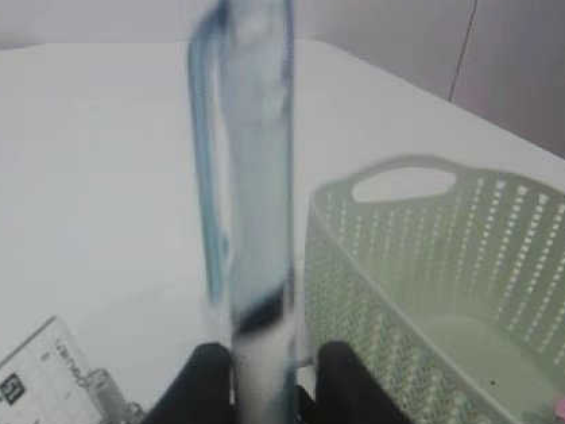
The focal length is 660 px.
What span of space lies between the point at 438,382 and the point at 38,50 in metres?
0.67

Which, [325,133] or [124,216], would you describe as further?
[325,133]

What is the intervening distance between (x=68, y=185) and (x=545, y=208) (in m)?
0.32

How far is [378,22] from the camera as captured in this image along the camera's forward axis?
1.01 meters

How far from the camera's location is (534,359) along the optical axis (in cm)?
37.2

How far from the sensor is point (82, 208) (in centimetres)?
45.6

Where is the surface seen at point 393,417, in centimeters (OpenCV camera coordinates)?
(1.5, 2.8, 9.1)

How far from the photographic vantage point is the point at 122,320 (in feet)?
1.17

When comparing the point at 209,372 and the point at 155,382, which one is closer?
the point at 209,372

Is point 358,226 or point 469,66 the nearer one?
point 358,226

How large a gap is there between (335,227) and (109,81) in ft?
1.41

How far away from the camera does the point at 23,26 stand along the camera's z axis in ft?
2.51

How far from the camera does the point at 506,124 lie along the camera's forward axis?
1.28 meters

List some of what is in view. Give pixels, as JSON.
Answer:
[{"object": "clear slim pen", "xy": [259, 253]}]

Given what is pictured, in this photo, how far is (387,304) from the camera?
0.824ft

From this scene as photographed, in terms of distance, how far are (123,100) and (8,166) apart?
0.587ft

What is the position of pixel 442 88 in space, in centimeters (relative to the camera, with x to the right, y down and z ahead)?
(27.5, -21.2, 115.2)

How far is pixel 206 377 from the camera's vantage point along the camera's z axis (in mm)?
102
